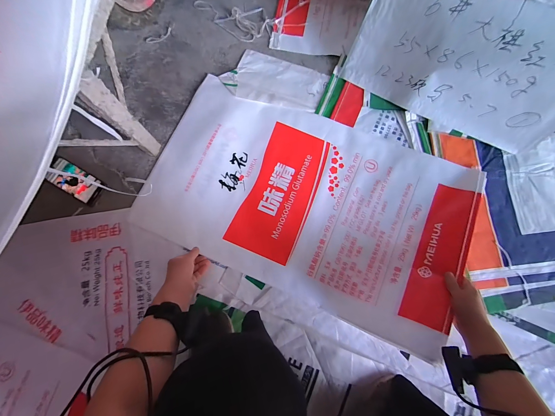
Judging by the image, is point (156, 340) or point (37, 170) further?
point (156, 340)

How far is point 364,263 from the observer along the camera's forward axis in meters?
0.660

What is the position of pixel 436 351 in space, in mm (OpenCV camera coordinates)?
(324, 291, 495)

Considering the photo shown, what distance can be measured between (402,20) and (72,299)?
3.757ft

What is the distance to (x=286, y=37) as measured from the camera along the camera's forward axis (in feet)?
2.609

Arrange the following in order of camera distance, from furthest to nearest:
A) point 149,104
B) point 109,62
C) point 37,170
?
point 149,104, point 109,62, point 37,170

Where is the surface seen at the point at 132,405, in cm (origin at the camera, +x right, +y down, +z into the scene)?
(-18.9, 25.6, 31.6)

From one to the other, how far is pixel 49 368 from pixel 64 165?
52.8 cm

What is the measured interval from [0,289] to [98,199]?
315mm

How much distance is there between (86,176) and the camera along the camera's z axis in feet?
2.227

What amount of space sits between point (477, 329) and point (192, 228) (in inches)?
26.62

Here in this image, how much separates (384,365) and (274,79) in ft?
2.840

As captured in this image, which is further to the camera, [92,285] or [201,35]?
[201,35]

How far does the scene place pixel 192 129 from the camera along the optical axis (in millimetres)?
717

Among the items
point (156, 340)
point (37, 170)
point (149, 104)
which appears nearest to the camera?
point (37, 170)

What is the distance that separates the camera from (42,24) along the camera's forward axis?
0.889 feet

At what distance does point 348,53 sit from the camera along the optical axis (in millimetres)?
749

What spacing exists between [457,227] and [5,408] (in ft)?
3.920

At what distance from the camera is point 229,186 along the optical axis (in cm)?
69.2

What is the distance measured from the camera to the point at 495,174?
68.3 centimetres

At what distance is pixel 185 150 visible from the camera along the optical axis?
2.302 feet

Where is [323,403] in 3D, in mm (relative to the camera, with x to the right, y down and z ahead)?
(115, 488, 607)

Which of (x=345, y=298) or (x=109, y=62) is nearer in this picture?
(x=109, y=62)
